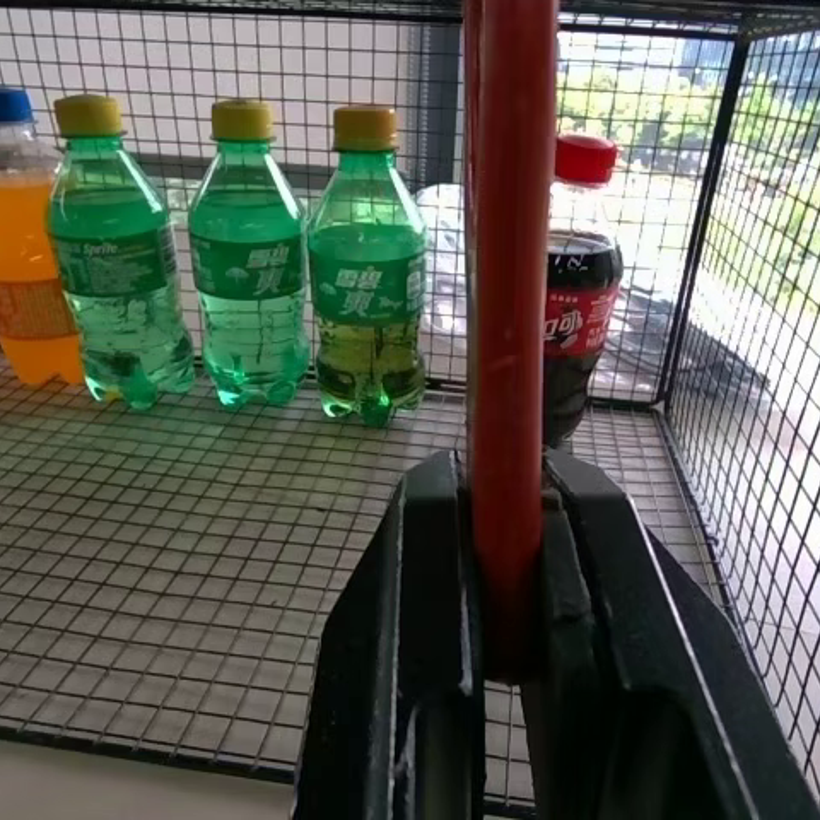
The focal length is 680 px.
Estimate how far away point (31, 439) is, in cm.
35.2
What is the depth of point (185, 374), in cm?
39.0
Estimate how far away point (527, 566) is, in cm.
6.9
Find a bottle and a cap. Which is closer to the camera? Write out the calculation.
Bottle: pixel (110, 229), depth ≈ 33.6 cm
Cap: pixel (585, 158), depth ≈ 29.0 cm
Depths: 29.0 < 33.6
Closer: cap
